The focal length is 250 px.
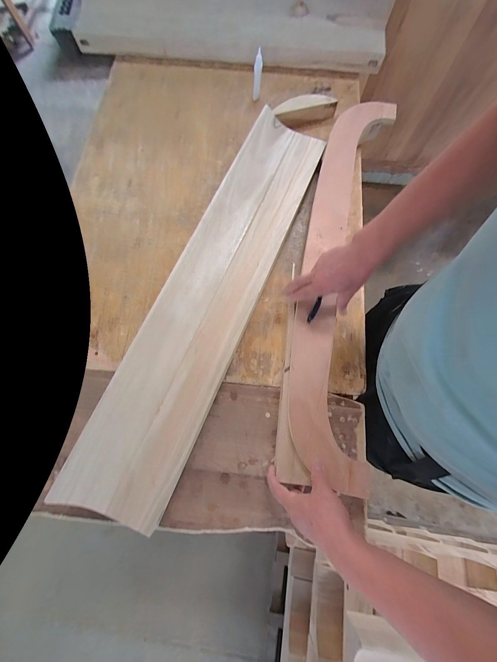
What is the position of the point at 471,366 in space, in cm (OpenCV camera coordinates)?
(18.4, 3.0, 20.7)

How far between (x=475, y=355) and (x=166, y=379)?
0.441 metres

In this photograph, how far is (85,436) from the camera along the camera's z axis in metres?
0.424

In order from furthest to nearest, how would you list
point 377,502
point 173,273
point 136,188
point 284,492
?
1. point 377,502
2. point 136,188
3. point 173,273
4. point 284,492

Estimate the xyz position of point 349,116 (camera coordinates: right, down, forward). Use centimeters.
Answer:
(27.2, -57.7, 67.5)

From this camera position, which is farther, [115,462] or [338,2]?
[338,2]

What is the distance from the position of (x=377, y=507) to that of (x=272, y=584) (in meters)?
0.529

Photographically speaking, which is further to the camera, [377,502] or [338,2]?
[377,502]

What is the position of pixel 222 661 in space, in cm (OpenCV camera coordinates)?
(-9.6, 121.7, 92.5)

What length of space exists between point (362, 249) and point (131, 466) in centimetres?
53.5

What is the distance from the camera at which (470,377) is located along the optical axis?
21.1 cm

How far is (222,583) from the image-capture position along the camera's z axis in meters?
1.024

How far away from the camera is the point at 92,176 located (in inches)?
26.14

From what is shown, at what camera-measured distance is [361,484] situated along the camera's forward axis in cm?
42.9

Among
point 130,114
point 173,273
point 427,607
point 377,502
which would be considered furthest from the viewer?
point 377,502

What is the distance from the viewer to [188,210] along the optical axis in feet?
2.126

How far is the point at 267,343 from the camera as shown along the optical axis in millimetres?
546

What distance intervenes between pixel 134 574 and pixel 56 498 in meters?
0.939

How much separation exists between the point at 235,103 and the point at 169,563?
170.0 cm

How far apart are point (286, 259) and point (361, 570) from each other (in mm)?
544

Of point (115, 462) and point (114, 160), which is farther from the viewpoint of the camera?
point (114, 160)

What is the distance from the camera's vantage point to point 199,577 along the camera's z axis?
40.59 inches

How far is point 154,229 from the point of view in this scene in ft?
2.051
